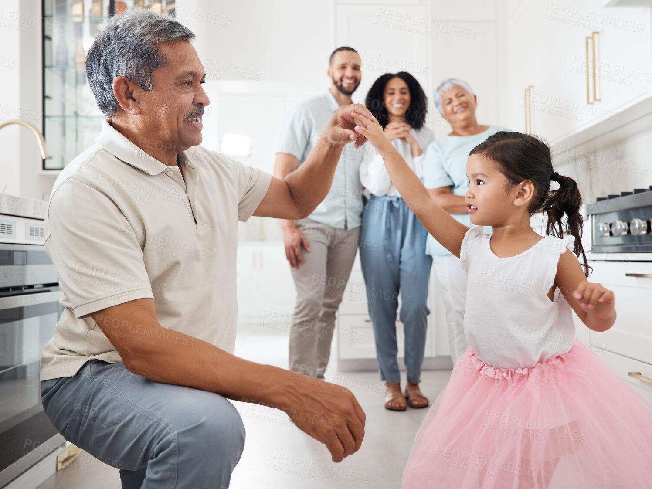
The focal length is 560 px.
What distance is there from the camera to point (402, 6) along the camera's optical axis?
11.3 feet

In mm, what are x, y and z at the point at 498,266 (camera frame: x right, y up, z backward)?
(405, -51, -1305)

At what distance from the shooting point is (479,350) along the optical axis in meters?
1.33

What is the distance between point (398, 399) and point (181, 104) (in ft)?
5.95

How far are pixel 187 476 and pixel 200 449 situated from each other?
4 centimetres

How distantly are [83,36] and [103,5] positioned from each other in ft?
0.78

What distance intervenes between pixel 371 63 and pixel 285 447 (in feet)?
7.83

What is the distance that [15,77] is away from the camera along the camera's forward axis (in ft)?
9.82

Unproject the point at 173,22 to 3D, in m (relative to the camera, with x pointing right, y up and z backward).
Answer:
(-0.31, 0.45, -1.14)

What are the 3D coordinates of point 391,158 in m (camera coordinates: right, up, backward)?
(0.16, 0.21, -1.39)

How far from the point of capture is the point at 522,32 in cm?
319

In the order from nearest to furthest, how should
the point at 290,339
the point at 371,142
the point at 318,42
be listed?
the point at 371,142
the point at 290,339
the point at 318,42

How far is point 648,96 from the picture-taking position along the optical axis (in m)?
1.98

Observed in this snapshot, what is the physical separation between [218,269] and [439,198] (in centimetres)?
139

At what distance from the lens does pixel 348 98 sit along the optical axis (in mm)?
2610

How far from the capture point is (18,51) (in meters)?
2.99

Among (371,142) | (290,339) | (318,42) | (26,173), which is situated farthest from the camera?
(318,42)

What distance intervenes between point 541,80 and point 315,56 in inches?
107

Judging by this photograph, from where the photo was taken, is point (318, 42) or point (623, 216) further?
point (318, 42)

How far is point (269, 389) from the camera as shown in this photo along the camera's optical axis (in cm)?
85

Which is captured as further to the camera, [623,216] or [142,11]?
[623,216]

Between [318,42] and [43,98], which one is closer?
[43,98]

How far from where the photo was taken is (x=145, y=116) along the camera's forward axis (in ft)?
3.75
